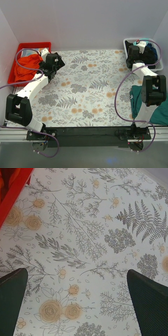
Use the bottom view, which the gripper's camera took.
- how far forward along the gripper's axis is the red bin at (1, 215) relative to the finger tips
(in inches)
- 3.9 inches
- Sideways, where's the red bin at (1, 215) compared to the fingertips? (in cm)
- 9.8 centimeters to the left
